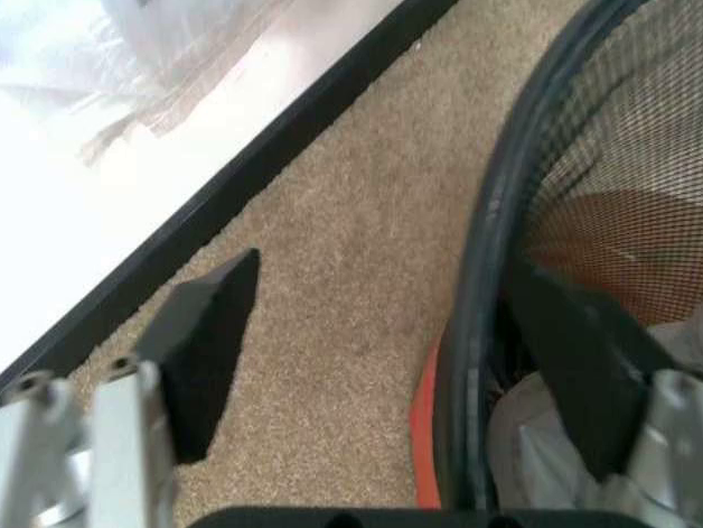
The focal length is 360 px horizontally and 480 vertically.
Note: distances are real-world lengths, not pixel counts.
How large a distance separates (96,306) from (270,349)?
0.486 feet

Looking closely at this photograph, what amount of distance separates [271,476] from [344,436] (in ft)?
0.22

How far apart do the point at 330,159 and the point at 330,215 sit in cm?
4.7

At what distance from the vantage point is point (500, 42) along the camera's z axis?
15.88 inches

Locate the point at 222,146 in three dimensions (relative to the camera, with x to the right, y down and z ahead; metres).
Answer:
(-0.106, -0.072, 0.297)

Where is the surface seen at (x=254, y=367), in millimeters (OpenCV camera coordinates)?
(-89, 71, 331)

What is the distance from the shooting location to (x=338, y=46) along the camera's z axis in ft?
1.05

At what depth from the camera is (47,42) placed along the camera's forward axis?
11.9 cm

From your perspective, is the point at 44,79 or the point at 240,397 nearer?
the point at 44,79

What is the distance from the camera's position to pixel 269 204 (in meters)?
0.37

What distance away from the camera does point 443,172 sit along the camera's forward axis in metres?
0.37

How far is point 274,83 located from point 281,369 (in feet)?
0.60

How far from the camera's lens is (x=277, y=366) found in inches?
13.00

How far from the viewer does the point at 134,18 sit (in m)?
0.13

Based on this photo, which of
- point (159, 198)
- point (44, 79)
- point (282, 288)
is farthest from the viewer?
point (282, 288)

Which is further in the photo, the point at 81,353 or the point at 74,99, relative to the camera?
the point at 81,353

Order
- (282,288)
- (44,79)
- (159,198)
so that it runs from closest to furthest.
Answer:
(44,79) < (159,198) < (282,288)

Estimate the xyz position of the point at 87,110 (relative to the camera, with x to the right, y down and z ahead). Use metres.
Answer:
(-0.100, -0.043, 0.136)

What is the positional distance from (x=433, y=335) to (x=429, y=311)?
17 millimetres

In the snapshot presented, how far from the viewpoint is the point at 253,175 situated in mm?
344

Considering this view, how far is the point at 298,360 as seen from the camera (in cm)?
33.1

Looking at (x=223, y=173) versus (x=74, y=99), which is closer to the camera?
(x=74, y=99)

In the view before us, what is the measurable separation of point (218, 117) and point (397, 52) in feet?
0.68
